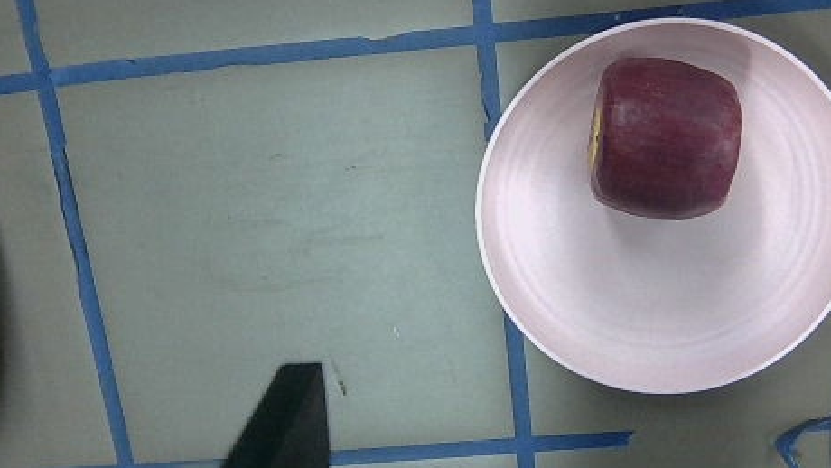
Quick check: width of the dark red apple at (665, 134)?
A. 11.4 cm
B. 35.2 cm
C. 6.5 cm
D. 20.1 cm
C
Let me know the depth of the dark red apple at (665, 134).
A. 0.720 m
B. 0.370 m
B
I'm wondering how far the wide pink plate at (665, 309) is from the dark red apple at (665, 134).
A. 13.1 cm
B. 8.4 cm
A
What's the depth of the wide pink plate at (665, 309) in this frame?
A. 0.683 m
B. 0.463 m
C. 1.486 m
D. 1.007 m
B
